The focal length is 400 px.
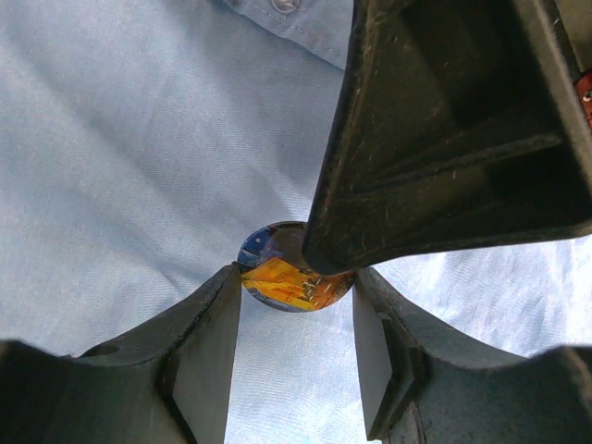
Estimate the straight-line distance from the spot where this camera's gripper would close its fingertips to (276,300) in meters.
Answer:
0.013

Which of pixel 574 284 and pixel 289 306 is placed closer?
pixel 289 306

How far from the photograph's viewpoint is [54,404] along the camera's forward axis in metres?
0.041

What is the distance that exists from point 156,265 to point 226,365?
6.5cm

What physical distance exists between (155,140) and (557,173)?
132 mm

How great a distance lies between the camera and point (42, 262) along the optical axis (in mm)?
145

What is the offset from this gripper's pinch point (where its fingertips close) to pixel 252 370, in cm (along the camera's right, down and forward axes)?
(-2.0, 4.3, 1.9)

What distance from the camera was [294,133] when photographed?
0.167m

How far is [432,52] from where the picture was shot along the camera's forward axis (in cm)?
7.9

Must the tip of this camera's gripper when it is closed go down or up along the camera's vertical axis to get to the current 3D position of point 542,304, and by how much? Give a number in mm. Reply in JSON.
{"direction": "down", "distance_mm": 23}

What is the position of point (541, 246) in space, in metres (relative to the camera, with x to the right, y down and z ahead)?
(0.127, 0.013, 0.200)

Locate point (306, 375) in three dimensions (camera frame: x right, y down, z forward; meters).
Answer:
(0.005, 0.068, 0.174)

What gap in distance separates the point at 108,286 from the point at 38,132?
0.060 meters

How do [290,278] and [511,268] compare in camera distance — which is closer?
[290,278]

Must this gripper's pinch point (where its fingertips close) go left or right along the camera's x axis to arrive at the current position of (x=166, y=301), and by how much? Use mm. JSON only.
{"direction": "left", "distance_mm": 54}

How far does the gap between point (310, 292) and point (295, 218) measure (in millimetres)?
38

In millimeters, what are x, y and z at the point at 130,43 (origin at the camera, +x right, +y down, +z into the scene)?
(-61, -66, 147)

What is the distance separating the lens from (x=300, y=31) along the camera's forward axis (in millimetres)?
162

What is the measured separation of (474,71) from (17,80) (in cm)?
14.5

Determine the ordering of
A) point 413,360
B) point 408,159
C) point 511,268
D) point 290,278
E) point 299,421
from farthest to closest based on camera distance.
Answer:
point 511,268 → point 299,421 → point 290,278 → point 408,159 → point 413,360

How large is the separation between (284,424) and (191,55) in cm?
16.0

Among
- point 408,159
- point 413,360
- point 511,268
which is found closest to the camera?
point 413,360

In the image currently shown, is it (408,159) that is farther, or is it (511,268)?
(511,268)

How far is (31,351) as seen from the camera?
0.038m

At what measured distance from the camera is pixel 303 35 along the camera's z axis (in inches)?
6.41

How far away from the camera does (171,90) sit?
0.502ft

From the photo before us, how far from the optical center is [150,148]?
0.503 ft
